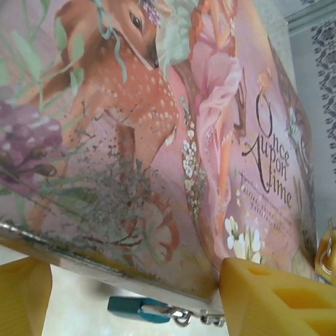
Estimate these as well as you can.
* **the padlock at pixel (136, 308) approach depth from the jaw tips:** 20mm.
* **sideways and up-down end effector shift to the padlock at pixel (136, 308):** 1mm to the right and 46mm down.
